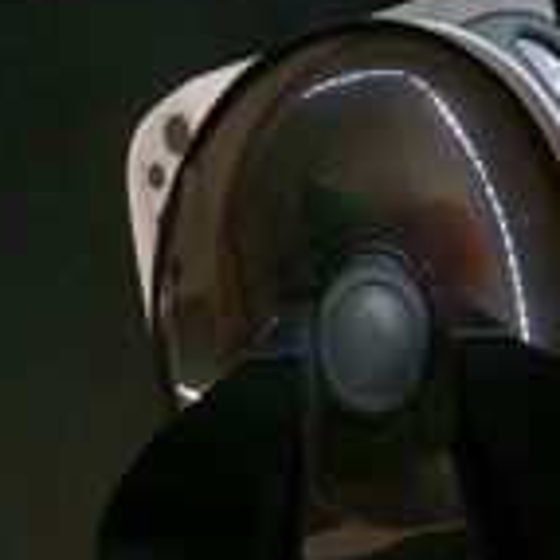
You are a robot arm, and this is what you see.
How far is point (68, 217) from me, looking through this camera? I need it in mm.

I'd estimate 289 mm.

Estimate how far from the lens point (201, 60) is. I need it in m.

That's 0.28 m.

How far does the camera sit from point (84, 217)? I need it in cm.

29 cm.

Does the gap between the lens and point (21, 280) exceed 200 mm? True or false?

True.

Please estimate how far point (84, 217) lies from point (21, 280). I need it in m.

Roughly 0.04 m in a straight line.

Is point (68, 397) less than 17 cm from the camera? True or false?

False.

